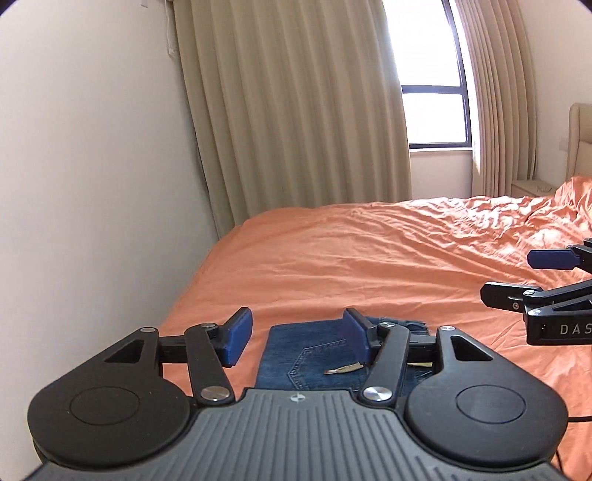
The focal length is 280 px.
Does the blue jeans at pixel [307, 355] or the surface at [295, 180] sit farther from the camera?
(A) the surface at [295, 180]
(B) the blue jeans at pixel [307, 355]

A

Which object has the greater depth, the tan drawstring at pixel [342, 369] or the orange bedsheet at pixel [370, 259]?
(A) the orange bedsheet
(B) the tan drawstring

A

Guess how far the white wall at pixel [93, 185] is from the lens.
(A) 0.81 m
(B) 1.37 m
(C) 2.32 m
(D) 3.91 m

A

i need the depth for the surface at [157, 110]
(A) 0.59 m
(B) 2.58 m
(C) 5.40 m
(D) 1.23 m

D

